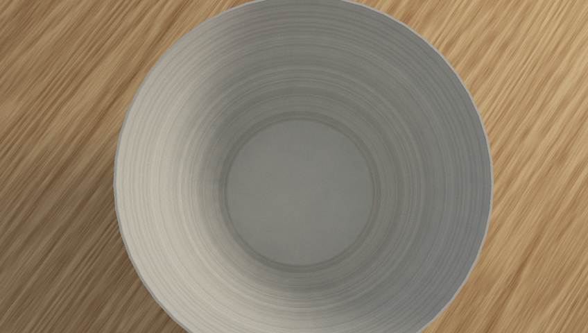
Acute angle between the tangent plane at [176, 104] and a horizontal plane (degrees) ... 64 deg
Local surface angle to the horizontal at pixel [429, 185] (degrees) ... 62 deg
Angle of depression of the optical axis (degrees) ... 81 deg
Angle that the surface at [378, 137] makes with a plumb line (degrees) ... 30 deg
